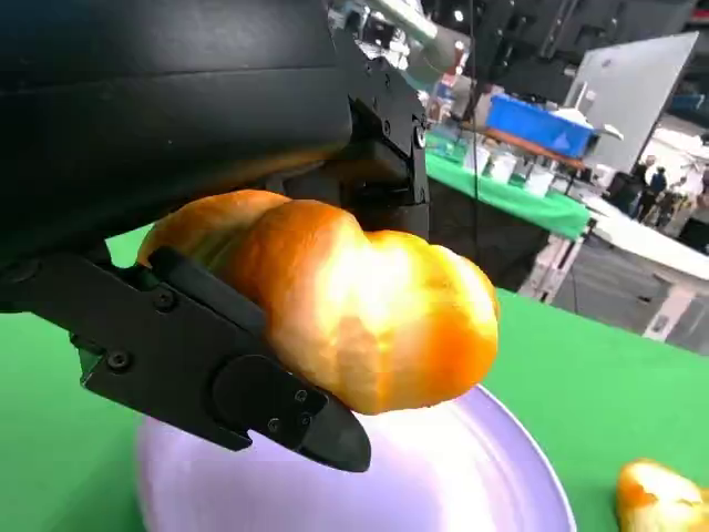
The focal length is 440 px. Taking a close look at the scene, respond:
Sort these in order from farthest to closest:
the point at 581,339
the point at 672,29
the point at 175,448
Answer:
the point at 672,29 > the point at 581,339 > the point at 175,448

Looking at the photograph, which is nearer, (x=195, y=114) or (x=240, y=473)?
(x=195, y=114)

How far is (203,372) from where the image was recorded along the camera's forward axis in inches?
3.32

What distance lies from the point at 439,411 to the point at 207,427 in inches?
7.68

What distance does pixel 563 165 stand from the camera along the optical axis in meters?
1.08

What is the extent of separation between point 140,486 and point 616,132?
1.17m

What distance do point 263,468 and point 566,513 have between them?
0.14 meters

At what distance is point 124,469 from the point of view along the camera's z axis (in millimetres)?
173

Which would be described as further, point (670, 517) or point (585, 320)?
point (585, 320)

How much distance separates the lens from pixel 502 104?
3.330 feet

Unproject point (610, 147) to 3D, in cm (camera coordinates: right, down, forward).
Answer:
(69.3, -33.3, 119.7)

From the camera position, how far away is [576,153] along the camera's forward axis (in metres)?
1.00

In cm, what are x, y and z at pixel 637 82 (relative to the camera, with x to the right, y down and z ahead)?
(75.9, -51.0, 118.2)

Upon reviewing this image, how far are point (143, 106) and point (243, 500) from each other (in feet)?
0.54

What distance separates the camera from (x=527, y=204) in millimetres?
931

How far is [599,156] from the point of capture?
48.34 inches

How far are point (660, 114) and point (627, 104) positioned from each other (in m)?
0.14

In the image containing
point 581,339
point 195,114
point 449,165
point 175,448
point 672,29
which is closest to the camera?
point 195,114

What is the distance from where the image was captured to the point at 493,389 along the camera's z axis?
316 millimetres

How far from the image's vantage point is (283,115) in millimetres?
74

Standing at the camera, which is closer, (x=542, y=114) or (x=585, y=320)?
(x=585, y=320)

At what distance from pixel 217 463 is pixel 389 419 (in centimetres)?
9.8

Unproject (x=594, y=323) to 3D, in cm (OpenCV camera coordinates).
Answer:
(28.4, 6.8, 52.6)
